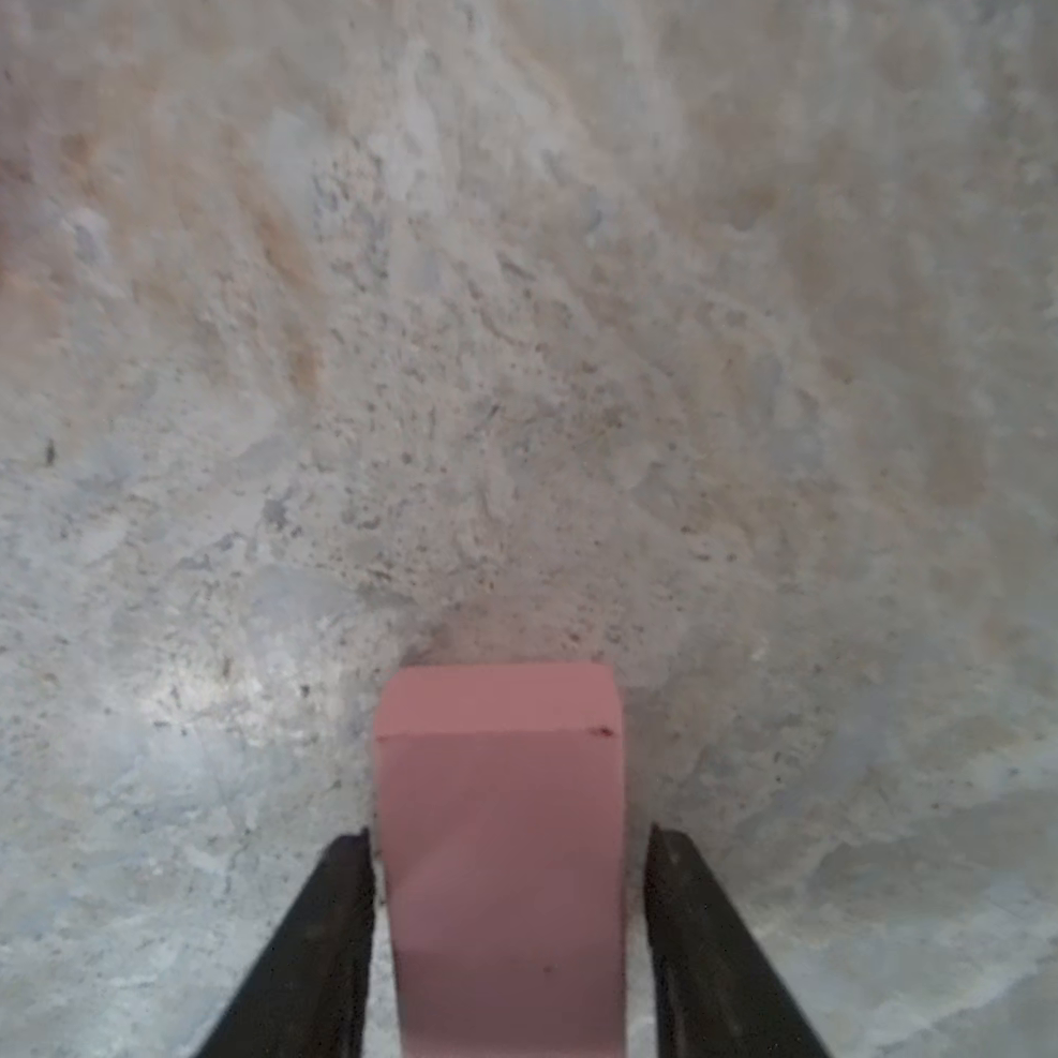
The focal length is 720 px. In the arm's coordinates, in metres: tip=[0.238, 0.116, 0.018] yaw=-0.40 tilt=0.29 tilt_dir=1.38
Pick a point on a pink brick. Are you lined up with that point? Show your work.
Pink brick: pixel (503, 775)
Going straight down, the gripper lands at: (500, 878)
Offset right in the image ~ 0.000 m
Offset up in the image ~ 0.020 m
Image right, in the arm's axes = (cos(yaw), sin(yaw)) = (cos(-0.40), sin(-0.40)) = (0.921, -0.389)
Image up, in the arm's axes = (-sin(yaw), cos(yaw)) = (0.389, 0.921)
Move = offset right * image right + offset up * image up = 0.000 * (0.921, -0.389) + 0.020 * (0.389, 0.921) = (0.008, 0.018) m
Goal = tip + move = (0.238, 0.116) + (0.008, 0.018) = (0.246, 0.134) m
Length of the move = sqrt(0.008**2 + 0.018**2) = 0.01970 m
Lined up (within 0.02 m)? 0.01970 < 0.02, so yes
